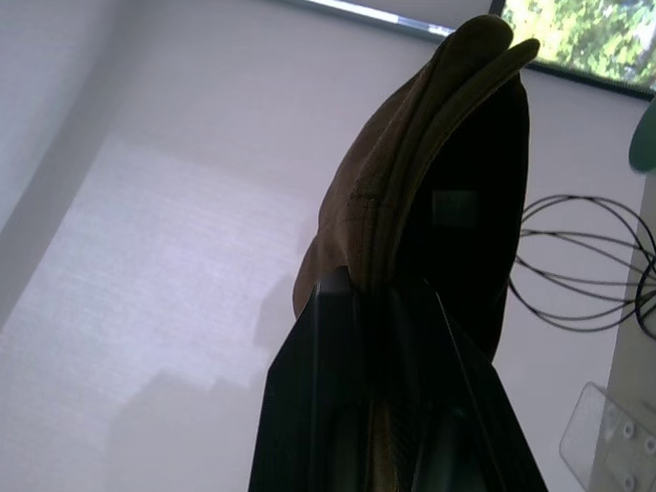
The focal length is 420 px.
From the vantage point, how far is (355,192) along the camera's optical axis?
88 millimetres

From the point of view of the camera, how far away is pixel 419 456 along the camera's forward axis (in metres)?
0.065

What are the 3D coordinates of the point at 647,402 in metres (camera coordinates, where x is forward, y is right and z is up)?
(0.461, 0.360, -0.177)

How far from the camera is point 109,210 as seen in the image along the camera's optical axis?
2.348 ft

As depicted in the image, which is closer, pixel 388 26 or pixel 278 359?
pixel 278 359

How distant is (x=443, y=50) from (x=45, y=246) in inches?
31.23

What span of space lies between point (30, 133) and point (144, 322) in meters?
0.415

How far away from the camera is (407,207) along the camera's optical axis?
8.6cm

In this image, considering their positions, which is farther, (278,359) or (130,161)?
(130,161)

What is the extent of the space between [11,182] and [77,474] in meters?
0.506

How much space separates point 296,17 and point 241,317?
0.598 meters

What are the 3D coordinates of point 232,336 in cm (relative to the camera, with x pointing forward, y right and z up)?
(66.5, -15.4, -14.6)

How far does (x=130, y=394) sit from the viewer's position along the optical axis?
645 mm

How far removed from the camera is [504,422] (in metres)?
0.062

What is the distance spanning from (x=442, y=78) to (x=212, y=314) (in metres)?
0.639

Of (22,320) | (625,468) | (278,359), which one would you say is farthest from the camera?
(22,320)

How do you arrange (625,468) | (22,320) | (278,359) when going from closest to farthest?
(278,359) < (625,468) < (22,320)

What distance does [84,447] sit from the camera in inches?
24.72

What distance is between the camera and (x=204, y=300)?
0.680 m

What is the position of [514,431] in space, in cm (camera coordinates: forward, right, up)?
(6.2, 2.8, -2.8)

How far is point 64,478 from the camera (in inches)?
24.36

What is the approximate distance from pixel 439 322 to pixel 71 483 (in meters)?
0.764

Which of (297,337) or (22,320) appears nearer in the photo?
(297,337)
